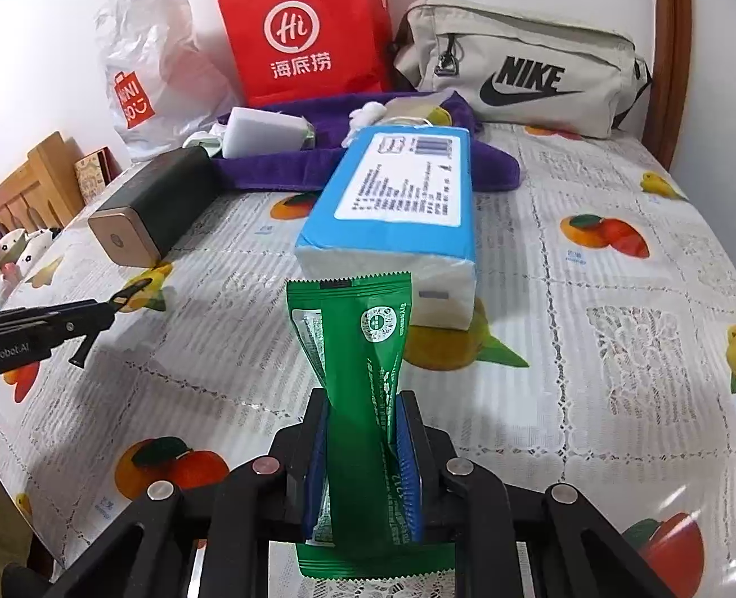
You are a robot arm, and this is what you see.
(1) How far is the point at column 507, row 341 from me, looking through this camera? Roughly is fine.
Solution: Approx. 18 cm.
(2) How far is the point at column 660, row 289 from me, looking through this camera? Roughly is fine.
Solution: Approx. 18 cm.
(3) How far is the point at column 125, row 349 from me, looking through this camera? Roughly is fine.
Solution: Approx. 21 cm.
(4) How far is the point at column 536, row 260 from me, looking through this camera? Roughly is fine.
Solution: Approx. 22 cm.
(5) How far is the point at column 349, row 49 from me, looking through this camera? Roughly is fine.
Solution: Approx. 39 cm.
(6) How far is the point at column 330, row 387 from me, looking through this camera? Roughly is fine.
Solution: Approx. 12 cm.
